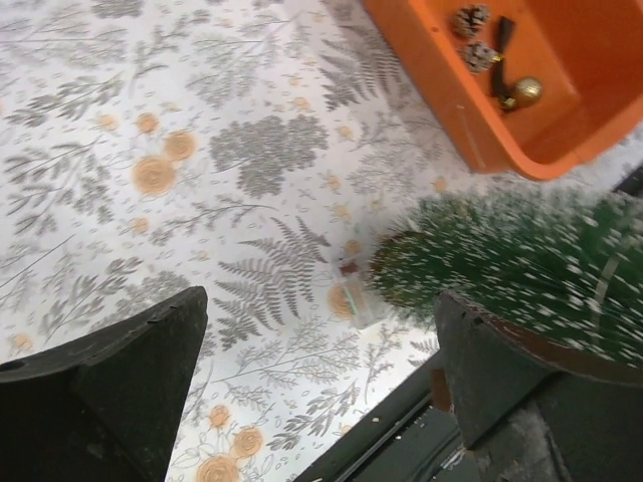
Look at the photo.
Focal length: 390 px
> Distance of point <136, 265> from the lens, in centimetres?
38.0 centimetres
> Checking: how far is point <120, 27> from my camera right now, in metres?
0.401 metres
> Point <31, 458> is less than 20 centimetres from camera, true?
yes
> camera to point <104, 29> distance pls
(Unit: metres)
0.397 metres
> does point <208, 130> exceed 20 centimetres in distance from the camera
yes
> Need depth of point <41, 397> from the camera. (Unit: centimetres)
6.2 centimetres
